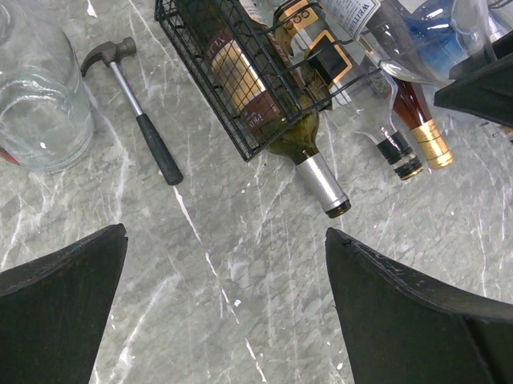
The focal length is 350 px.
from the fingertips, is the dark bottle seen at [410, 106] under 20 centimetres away Nope
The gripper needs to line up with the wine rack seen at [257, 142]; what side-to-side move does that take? Right: 2.4 centimetres
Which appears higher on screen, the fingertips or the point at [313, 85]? The point at [313, 85]
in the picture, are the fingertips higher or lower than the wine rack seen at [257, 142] Lower
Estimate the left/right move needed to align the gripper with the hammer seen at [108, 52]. Left: 13.3 centimetres
